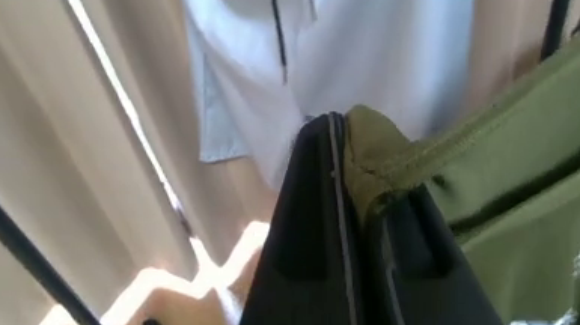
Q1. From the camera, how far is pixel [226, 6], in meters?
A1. Roughly 0.535 m.

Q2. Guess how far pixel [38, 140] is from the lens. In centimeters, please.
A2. 68.4 cm or so.

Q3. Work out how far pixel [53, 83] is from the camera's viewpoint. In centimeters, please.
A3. 63.3 cm.

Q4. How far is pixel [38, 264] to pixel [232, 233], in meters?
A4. About 0.474 m, straight-line.

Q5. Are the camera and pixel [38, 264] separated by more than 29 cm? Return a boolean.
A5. true

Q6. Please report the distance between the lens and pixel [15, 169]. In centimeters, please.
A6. It's about 68.7 cm away.

